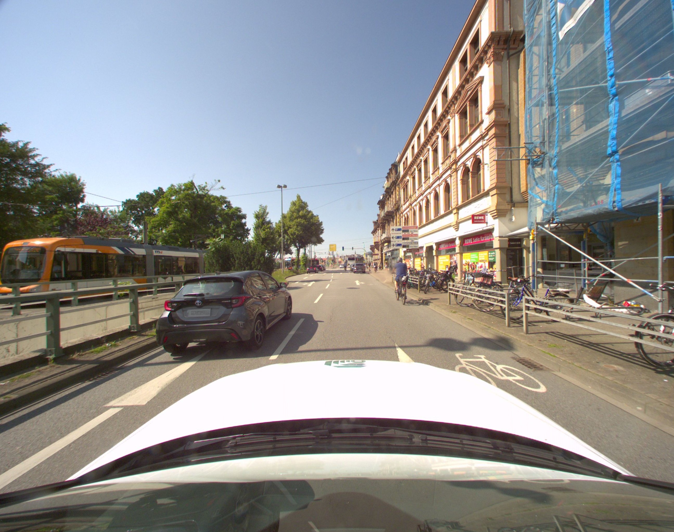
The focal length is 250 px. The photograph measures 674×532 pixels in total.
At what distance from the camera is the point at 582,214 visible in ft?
21.6

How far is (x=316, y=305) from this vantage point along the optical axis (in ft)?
29.9

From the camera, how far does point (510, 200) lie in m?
13.1

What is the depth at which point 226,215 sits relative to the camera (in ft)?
163

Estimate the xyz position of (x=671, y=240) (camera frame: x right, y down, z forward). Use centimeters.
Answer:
(831, -61, 637)

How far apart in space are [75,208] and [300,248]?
35.3 meters

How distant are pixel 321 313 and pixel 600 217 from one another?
7809 millimetres

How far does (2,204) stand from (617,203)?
99.9 ft

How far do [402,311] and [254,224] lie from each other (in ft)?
61.6

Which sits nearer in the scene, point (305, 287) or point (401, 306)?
point (401, 306)

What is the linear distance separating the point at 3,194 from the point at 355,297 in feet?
79.3

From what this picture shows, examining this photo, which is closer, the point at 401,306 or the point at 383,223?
the point at 401,306

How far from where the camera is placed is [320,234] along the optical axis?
46.8 m

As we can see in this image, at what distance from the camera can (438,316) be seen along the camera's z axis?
711cm

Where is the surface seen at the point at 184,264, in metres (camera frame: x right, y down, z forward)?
(-12.96, -0.05, 20.74)

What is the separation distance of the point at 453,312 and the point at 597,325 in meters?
2.95

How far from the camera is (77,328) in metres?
8.46

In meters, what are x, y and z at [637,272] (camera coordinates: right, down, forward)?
(8.14, 0.22, 6.95)

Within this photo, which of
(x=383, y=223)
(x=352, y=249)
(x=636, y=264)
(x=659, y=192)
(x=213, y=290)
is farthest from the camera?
(x=352, y=249)

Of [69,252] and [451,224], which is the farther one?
[451,224]

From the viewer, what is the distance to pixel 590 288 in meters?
7.84

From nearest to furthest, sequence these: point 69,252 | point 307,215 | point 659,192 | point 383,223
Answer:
point 659,192, point 69,252, point 307,215, point 383,223

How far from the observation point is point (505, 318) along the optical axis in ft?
20.3
